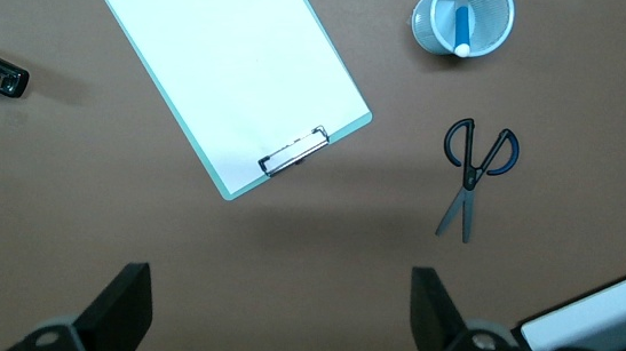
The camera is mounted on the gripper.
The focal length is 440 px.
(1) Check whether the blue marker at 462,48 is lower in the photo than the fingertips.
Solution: no
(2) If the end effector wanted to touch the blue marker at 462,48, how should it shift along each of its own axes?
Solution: 165 millimeters right, 95 millimeters up, 297 millimeters forward
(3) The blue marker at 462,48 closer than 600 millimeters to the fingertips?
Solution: yes
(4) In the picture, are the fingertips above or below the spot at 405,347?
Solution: above
